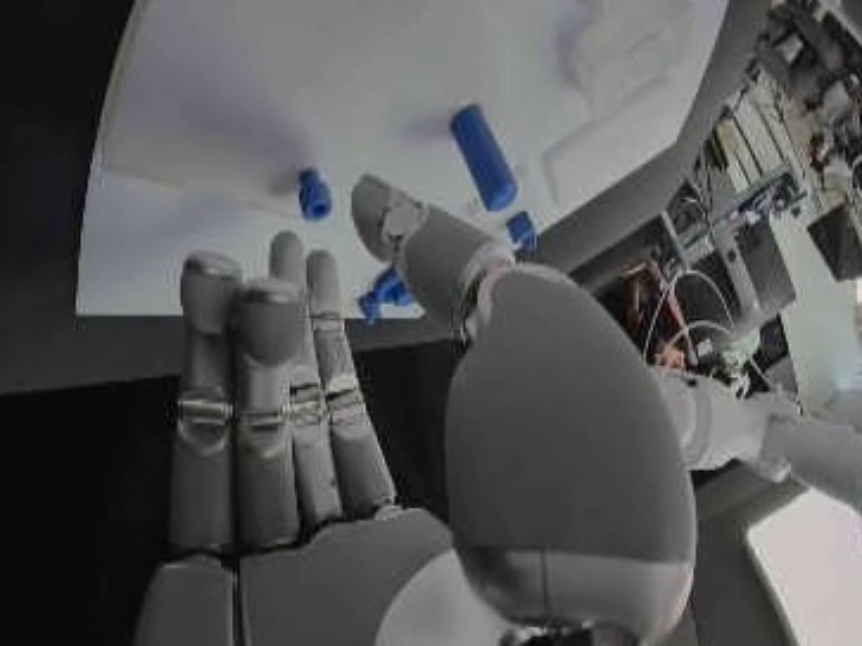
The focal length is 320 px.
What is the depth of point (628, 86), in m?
0.158
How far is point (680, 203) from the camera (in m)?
0.988
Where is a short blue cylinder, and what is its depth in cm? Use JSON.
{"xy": [480, 150], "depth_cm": 12.5}
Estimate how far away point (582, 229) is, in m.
0.429
